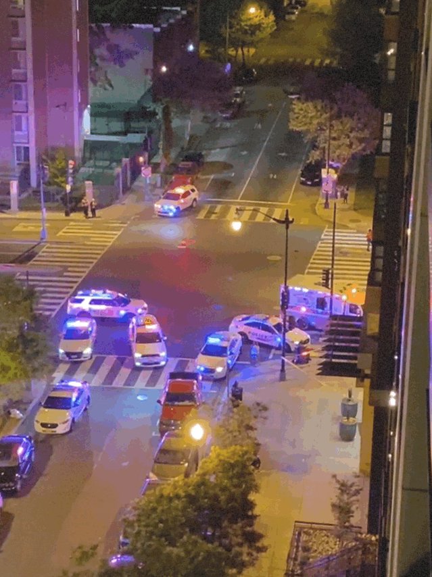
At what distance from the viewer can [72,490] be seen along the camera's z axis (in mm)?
32750

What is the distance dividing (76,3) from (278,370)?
37599 mm

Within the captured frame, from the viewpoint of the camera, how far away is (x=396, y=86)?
26438mm

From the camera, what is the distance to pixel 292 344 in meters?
43.8

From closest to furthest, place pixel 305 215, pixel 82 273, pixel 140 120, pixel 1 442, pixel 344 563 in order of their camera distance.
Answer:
pixel 344 563 < pixel 1 442 < pixel 82 273 < pixel 305 215 < pixel 140 120

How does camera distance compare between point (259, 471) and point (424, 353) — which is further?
point (259, 471)

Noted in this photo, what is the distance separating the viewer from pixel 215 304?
1966 inches

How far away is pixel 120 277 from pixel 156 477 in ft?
74.7

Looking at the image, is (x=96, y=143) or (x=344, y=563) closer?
(x=344, y=563)

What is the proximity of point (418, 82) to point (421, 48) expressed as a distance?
252 centimetres

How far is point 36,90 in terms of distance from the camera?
69.4m

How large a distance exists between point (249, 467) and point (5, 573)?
7015mm

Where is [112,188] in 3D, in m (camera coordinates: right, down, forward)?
(-6.46, -6.22, 67.94)

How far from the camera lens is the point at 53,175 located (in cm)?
6594

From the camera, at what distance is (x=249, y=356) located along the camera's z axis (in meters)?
43.8

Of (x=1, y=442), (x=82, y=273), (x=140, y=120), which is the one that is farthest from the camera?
(x=140, y=120)

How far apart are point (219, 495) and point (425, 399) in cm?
1627

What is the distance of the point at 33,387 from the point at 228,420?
403 inches

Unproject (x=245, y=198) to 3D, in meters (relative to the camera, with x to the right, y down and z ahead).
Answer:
(1.87, -5.66, 68.25)

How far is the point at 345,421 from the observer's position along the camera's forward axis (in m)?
35.8

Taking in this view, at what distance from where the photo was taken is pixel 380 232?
30.8m

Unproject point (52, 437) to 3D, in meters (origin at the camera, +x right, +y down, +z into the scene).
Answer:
(-5.46, 4.98, 36.34)
